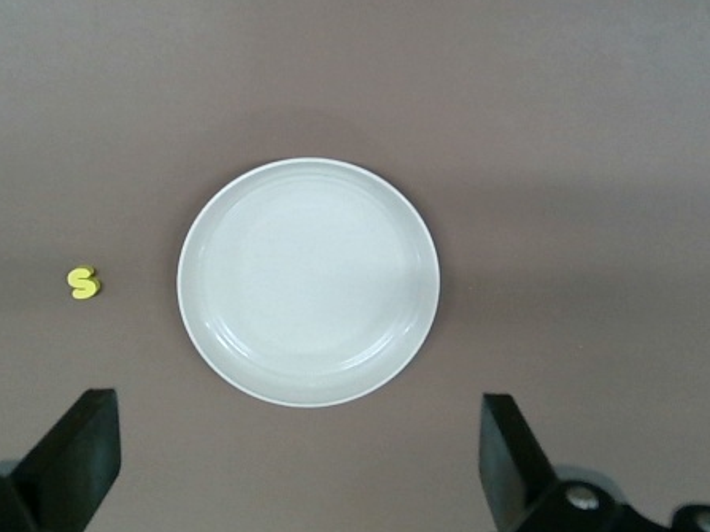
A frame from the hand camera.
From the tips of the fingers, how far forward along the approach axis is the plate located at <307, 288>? approx. 317 millimetres
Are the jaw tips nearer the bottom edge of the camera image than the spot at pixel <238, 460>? no
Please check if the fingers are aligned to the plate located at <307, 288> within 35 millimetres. no
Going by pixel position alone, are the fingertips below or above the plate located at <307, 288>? below
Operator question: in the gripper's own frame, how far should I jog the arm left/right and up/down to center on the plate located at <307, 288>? left 16 millimetres and down 60 millimetres
